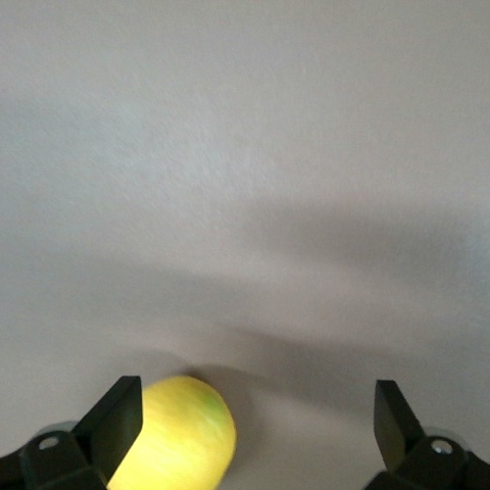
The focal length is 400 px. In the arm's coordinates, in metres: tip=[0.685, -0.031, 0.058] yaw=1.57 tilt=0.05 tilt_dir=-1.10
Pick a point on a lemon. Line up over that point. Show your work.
Lemon: pixel (175, 438)
Going straight down, the gripper lands at: (269, 352)
Error right in the image: about -0.039 m
Error up in the image: about -0.023 m
Image right, in the arm's axes = (cos(yaw), sin(yaw)) = (cos(1.57), sin(1.57)) = (0.001, 1.000)
Image up, in the arm's axes = (-sin(yaw), cos(yaw)) = (-1.000, 0.001)
Move = error right * image right + error up * image up = -0.039 * (0.001, 1.000) + (-0.023) * (-1.000, 0.001) = (0.023, -0.039) m
Goal = tip + move = (0.685, -0.031) + (0.023, -0.039) = (0.708, -0.070) m
Length of the move = sqrt(0.023^2 + (-0.039)^2) = 0.045 m
Lined up before moving (within 0.02 m)? 0.045 >= 0.02, so no
